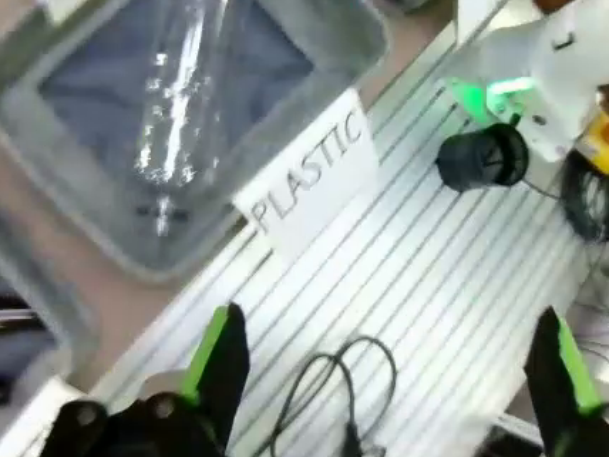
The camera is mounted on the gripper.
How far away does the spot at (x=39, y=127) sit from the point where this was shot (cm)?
38.3
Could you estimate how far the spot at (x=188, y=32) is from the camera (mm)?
433
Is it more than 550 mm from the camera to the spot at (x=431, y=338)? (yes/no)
yes
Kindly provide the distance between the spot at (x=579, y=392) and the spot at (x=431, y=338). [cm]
61.3
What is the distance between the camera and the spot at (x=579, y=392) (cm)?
9.9
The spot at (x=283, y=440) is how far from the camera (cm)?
61.0
